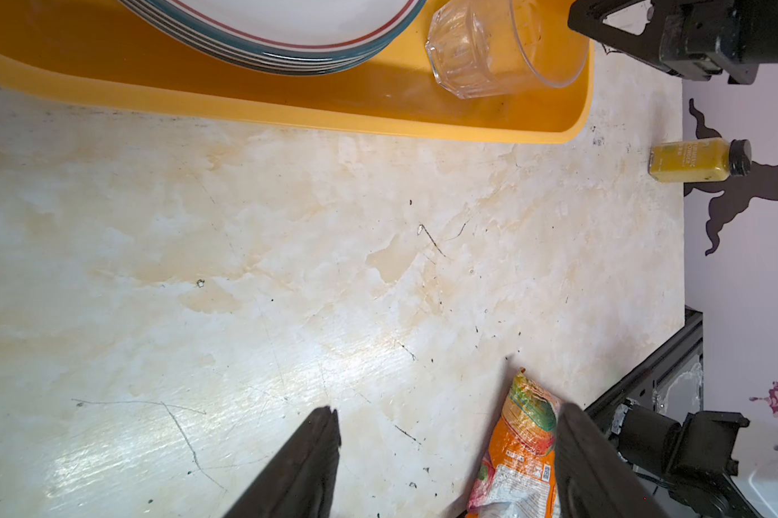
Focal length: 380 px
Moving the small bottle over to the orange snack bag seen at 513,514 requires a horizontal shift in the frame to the left.
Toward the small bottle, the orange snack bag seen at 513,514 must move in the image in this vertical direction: up.
